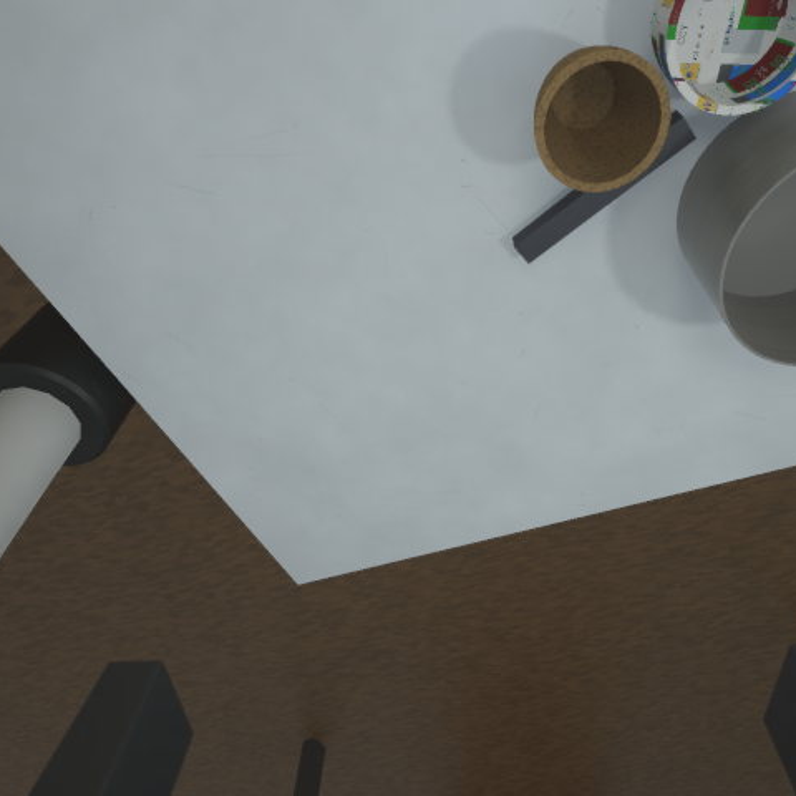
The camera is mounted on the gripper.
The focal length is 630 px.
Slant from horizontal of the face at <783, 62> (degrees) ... 87
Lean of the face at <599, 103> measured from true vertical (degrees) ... 89
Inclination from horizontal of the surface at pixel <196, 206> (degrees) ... 0
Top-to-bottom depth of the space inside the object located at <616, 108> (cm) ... 5
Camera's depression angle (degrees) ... 52
